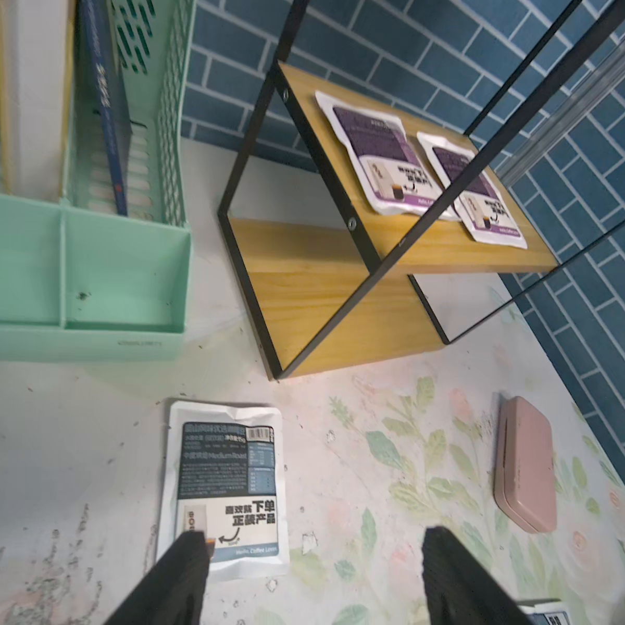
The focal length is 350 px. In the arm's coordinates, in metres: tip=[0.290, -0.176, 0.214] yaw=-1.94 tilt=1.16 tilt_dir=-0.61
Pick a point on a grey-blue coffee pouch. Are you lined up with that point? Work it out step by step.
Grey-blue coffee pouch: pixel (225, 476)
Going straight down, the gripper lands at: (172, 578)
Offset right in the picture ~ 0.022 m
Offset up in the picture ~ 0.061 m
Picture right, in the arm's axes = (cos(yaw), sin(yaw)) = (cos(-1.94), sin(-1.94)) = (-0.361, -0.933)
Picture up, in the arm's axes = (-sin(yaw), cos(yaw)) = (0.933, -0.361)
Move = offset right * picture right + offset up * picture up = 0.022 * (-0.361, -0.933) + 0.061 * (0.933, -0.361) = (0.049, -0.043) m
Target = tip + move = (0.290, -0.176) + (0.049, -0.043) = (0.339, -0.219) m
Distance to move = sqrt(0.049**2 + (-0.043)**2) = 0.065 m
Lined up (within 0.02 m)? 0.065 >= 0.02, so no
